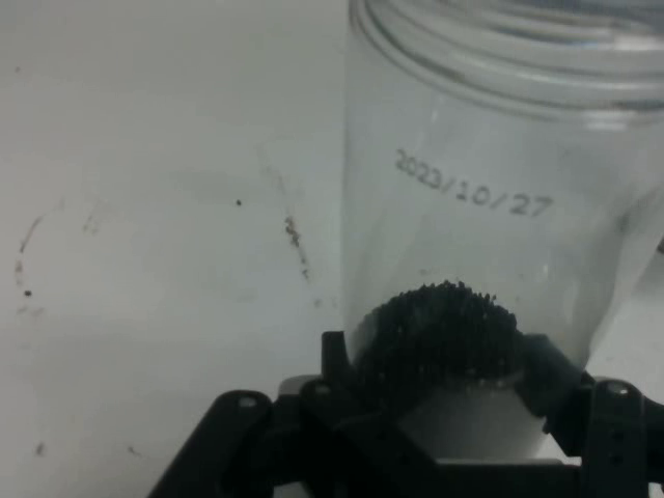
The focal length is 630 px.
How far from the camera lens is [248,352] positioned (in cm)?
24.9

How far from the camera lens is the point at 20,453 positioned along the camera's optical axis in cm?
21.2

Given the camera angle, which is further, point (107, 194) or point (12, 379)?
point (107, 194)

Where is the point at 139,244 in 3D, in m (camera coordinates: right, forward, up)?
(-0.086, 0.281, 0.002)

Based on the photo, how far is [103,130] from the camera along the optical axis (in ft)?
1.089

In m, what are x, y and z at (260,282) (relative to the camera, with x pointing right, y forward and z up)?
(-0.031, 0.274, -0.015)

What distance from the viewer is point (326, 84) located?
0.387 m

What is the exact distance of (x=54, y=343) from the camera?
9.51 inches

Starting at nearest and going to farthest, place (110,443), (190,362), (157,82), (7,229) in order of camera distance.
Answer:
(110,443) < (190,362) < (7,229) < (157,82)

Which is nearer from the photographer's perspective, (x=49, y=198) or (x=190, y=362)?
(x=190, y=362)

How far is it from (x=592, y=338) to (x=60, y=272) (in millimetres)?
237

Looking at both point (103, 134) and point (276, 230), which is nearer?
point (276, 230)

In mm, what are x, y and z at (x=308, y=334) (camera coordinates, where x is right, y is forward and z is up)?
(-10, 258, -35)

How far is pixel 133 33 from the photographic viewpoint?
1.316 feet

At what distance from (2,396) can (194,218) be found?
11.1cm

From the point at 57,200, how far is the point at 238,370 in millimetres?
125

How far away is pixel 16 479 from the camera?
0.206 m

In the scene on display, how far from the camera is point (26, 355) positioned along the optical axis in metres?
0.237

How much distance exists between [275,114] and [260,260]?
4.45 inches

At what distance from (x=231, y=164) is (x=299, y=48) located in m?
0.127

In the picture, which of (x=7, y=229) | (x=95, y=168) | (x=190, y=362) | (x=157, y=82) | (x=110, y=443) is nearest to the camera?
(x=110, y=443)

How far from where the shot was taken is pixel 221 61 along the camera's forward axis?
15.40 inches

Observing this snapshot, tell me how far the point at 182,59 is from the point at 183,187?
117 mm
